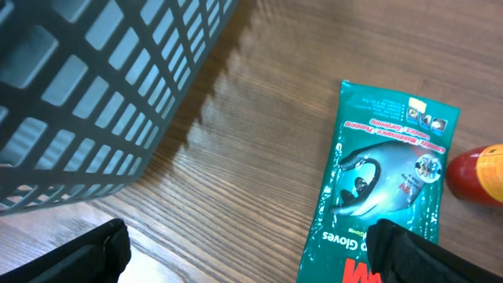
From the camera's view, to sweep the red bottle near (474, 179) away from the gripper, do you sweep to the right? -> yes
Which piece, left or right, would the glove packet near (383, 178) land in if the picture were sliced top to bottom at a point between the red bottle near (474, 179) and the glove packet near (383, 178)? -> left
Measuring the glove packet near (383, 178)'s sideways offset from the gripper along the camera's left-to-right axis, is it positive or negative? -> positive
